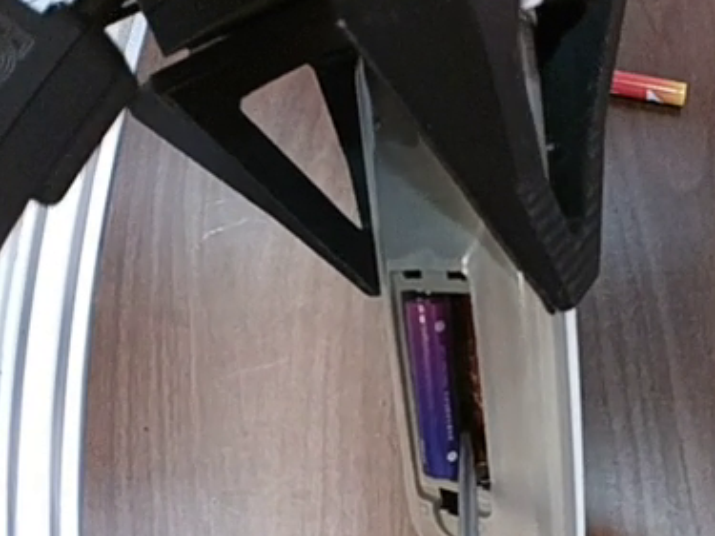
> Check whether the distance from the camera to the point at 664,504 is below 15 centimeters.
No.
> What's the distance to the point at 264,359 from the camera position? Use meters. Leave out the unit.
0.26
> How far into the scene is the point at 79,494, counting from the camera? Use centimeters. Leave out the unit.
27
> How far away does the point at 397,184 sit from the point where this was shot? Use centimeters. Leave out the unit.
14
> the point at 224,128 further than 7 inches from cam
No.
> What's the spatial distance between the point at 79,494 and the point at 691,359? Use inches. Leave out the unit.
11
